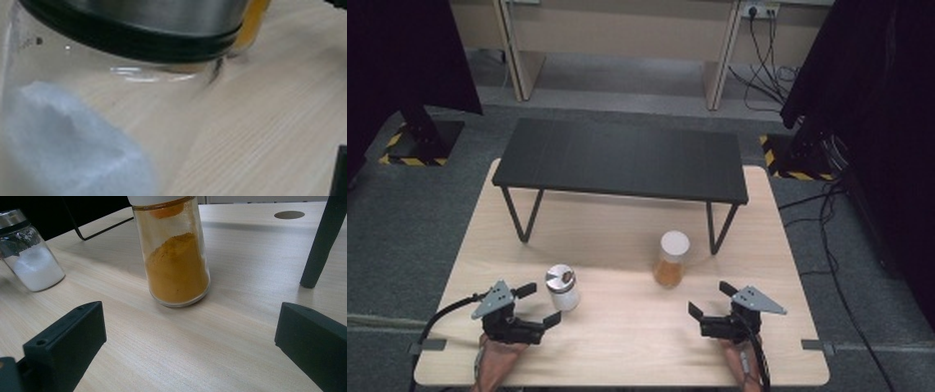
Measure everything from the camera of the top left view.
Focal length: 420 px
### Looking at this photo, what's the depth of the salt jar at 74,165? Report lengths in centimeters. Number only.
12.9

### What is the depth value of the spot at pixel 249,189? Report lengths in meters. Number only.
0.270

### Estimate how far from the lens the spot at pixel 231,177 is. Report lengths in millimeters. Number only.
273

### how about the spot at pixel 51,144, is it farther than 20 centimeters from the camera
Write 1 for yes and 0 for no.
0

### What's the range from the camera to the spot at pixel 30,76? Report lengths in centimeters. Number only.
12.1

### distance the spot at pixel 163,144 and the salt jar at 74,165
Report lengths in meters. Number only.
0.029

